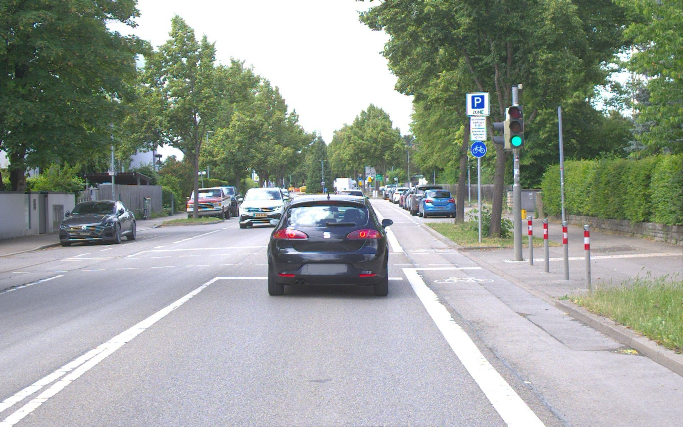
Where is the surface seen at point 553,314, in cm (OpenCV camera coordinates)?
(266, 130, 1517)

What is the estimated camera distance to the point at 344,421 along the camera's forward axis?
810 centimetres

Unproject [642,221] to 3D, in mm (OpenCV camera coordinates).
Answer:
(7982, 321, 32088)

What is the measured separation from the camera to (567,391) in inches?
372

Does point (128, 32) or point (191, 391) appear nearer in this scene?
point (191, 391)

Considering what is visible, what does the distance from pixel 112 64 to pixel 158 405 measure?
129ft

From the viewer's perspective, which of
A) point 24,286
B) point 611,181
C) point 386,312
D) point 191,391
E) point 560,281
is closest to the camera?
point 191,391

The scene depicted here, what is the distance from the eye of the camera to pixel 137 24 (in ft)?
142

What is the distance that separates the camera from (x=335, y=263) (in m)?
16.3

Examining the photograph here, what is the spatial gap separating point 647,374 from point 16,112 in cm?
3362

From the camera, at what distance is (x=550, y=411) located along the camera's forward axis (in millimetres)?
8599

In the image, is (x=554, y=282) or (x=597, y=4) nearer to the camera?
(x=554, y=282)

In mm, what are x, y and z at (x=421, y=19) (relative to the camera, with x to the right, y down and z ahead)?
(2230, -5113, 33104)

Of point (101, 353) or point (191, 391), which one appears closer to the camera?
point (191, 391)

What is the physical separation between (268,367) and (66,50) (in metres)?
31.7

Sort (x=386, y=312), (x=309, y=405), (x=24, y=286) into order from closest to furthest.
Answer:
1. (x=309, y=405)
2. (x=386, y=312)
3. (x=24, y=286)

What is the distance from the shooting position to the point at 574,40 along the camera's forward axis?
31.3 meters

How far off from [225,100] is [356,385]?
176ft

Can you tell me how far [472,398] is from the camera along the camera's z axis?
29.7 feet

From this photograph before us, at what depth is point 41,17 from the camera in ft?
130

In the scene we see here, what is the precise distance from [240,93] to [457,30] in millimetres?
30961

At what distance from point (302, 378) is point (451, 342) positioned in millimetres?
2778

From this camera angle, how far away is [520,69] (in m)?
33.4
